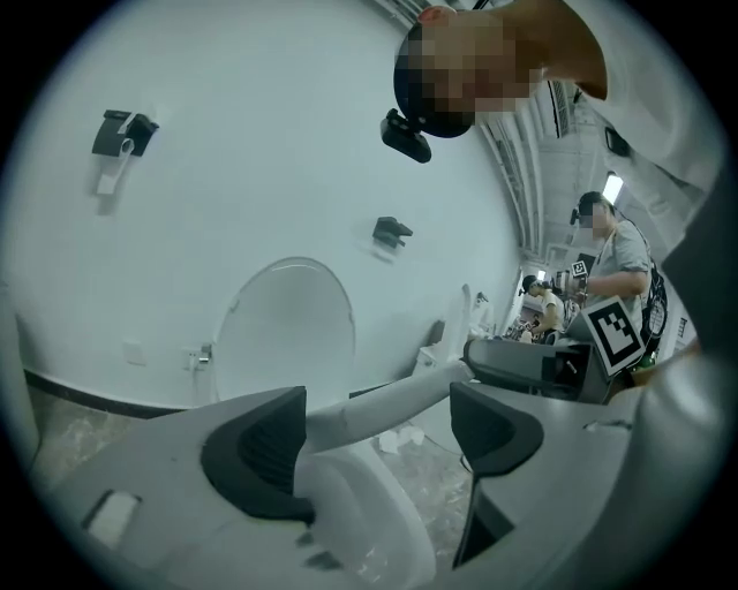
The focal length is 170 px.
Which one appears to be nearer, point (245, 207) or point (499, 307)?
point (245, 207)

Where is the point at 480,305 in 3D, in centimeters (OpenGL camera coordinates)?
(132.8, -12.5, -200.5)

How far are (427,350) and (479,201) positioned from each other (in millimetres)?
1484

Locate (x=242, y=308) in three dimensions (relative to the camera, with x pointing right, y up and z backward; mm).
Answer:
(-264, -24, -299)

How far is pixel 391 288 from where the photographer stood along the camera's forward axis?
97.0cm

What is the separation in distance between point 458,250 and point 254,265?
1418 millimetres

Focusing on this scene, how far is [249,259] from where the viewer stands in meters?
0.508

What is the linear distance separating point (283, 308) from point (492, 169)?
2.414 metres

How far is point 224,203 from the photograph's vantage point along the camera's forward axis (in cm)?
40.6

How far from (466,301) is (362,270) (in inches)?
30.60

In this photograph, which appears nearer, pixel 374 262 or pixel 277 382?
pixel 277 382

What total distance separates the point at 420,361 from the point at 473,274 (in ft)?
4.001

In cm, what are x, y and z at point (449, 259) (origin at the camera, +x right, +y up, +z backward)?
(58.1, 28.5, -129.1)

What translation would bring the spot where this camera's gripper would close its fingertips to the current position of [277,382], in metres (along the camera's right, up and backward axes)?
(-0.238, -0.150, -0.245)

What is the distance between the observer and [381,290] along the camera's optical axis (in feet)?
3.040

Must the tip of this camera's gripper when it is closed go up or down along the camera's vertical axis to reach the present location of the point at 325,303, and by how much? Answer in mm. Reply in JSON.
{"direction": "up", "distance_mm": 34}

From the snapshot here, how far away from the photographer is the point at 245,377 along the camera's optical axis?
0.302 m

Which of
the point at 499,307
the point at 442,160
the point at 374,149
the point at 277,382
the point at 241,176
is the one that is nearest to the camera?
the point at 277,382

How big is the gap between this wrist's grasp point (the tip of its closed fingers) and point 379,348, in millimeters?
978

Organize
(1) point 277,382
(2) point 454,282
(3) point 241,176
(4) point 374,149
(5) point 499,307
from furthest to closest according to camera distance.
(5) point 499,307, (2) point 454,282, (4) point 374,149, (3) point 241,176, (1) point 277,382

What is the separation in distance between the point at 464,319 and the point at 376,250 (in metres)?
0.809

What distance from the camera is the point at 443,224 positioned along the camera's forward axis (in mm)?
1124

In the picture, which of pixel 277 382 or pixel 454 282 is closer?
pixel 277 382

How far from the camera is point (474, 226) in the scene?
1.454 metres

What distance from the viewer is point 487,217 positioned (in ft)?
5.294

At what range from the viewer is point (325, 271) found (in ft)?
1.381

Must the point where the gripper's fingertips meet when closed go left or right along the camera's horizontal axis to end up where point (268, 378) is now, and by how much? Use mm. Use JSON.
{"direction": "left", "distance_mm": 252}
